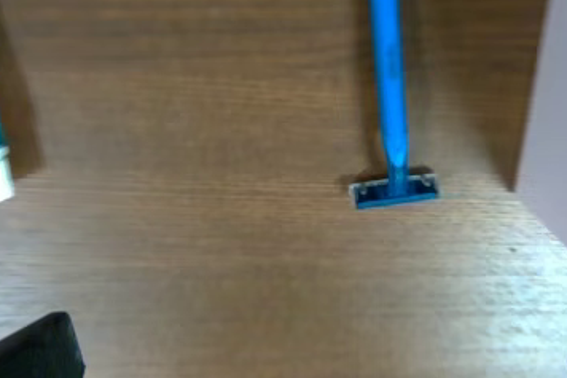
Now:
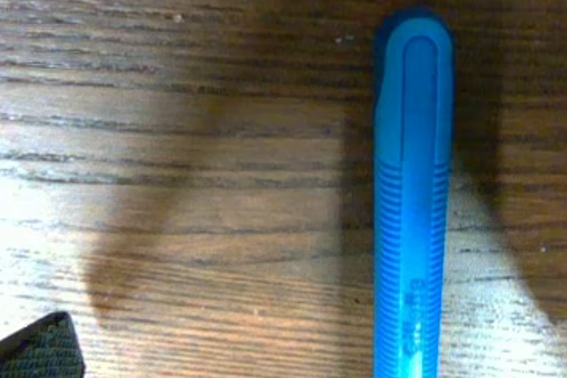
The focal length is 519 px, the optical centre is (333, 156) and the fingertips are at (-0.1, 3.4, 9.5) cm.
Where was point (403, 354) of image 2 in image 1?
[391, 82]
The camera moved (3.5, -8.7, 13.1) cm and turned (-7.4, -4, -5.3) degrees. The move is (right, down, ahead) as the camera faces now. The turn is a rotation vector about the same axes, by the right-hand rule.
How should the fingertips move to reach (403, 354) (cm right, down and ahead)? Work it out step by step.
Same point in image 1: (391, 82)
Lens distortion: small
With the camera's turn undone = (391, 82) rotated by (7.4, 4, 5.3) degrees = (440, 18)
Parallax in y = 18 - 354 = -336 px
Pixels from centre = 18 - 156 = -138 px
Depth = (focal length * move down - pixels from centre * move ahead) / parallax = (519 * (-8.7) - (-138) * 13.1) / (-336) = (-4515.3 - (-1807.8)) / (-336) = -2707.5 / (-336) = 8.1 cm
Right of the camera = (x - centre x) * depth / focal length = (403 - 333) * 8.1 / 519 = 1.1 cm
Down from the camera = (y - centre y) * depth / focal length = (354 - 156) * 8.1 / 519 = 3.1 cm
Offset = (right, down, depth) - fingertips = (1.1, 3.1, 8.1) - (-0.1, 3.4, 9.5) = (1.2, -0.3, -1.4) cm
Would the fingertips close on that exact spot? yes
